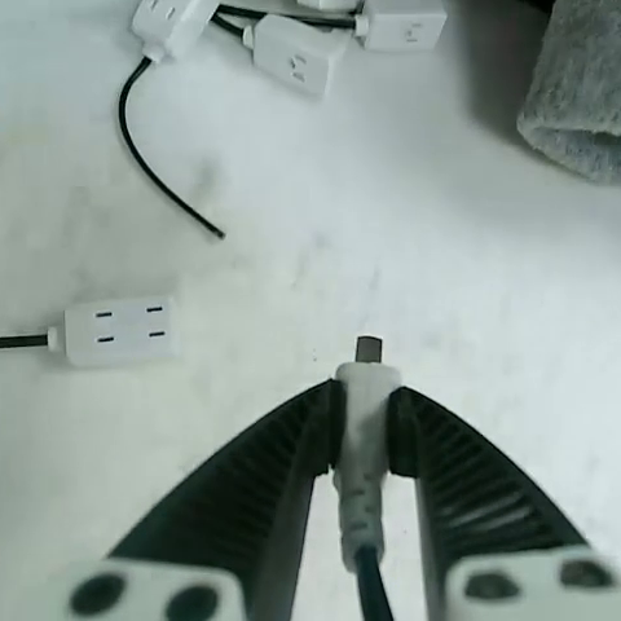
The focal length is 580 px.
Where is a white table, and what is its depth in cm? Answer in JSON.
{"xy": [586, 324], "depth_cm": 34.0}
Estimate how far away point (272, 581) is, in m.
0.085
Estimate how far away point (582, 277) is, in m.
0.348
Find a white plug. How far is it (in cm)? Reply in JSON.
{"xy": [362, 434], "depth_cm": 13.0}
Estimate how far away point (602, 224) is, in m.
0.362
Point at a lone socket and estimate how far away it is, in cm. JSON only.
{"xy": [119, 329], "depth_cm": 27.3}
